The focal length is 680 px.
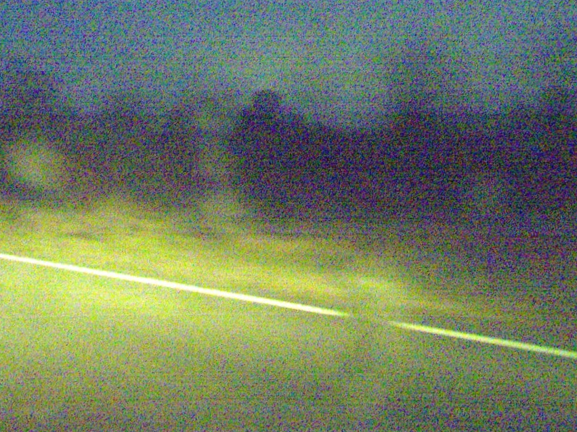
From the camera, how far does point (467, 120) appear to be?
41.7ft

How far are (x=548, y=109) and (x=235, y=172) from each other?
6.52 metres

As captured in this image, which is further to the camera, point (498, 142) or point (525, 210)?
point (498, 142)

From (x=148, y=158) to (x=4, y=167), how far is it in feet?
18.4

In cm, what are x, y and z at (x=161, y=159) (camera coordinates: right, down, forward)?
(-289, -126, 1523)

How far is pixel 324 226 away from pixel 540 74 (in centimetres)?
516

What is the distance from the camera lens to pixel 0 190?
19.5m

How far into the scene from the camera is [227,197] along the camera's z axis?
14196 millimetres

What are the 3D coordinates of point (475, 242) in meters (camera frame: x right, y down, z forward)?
(2.70, 0.36, 10.00)

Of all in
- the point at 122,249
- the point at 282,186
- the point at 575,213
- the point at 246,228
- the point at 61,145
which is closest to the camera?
the point at 575,213

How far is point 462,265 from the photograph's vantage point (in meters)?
9.47

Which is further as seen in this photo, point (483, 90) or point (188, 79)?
point (188, 79)

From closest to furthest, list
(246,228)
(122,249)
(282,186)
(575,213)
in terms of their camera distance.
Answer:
(575,213), (122,249), (246,228), (282,186)

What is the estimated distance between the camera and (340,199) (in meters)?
12.7

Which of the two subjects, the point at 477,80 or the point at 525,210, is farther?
the point at 477,80

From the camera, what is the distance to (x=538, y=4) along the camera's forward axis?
41.2 ft

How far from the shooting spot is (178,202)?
14.5 meters

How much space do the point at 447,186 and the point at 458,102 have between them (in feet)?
7.12

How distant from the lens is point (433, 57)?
1253cm

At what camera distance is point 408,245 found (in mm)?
10243

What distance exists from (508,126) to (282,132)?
5758 millimetres

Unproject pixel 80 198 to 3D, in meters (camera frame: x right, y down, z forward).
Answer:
(-5.16, -0.43, 16.55)

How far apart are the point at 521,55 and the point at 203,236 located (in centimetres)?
677
